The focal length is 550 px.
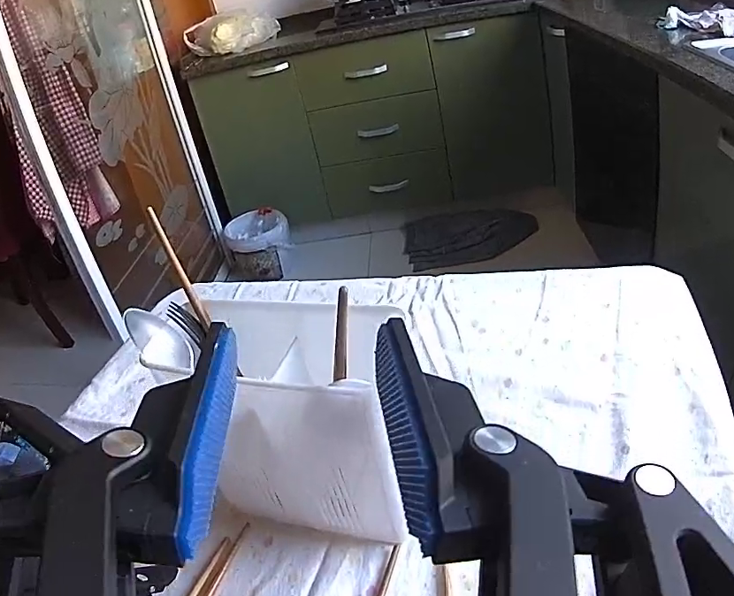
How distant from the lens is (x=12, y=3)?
0.904 m

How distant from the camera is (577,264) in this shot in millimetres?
1678

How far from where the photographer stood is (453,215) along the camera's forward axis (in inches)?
83.01

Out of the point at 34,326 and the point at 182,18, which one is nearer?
the point at 182,18

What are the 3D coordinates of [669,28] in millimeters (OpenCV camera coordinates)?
(691, -550, 962)

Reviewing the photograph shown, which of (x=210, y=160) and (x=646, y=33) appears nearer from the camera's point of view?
(x=646, y=33)

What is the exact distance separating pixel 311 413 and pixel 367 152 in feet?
5.789

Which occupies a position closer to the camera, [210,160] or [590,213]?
[590,213]

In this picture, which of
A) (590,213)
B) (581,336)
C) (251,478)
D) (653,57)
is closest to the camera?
(251,478)

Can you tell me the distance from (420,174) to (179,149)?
0.879 metres

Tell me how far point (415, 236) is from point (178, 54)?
3.672ft

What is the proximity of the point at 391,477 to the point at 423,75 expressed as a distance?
169.6 cm

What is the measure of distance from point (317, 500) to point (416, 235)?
70.12 inches

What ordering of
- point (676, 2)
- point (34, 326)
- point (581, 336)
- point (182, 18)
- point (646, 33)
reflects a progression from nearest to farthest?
point (581, 336)
point (646, 33)
point (676, 2)
point (182, 18)
point (34, 326)

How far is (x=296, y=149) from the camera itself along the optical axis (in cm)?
192.4

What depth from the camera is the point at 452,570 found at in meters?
0.311

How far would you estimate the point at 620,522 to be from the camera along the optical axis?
2.86 inches

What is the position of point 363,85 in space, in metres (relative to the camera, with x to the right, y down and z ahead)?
(-0.001, -0.723, 1.769)

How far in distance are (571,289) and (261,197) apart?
1.697 m

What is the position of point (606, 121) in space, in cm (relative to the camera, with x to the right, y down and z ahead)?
(62.1, -42.0, 124.3)

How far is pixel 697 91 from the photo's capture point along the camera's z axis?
0.723 meters

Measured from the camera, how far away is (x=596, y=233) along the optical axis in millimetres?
1558

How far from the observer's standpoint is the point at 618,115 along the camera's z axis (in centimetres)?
113.5
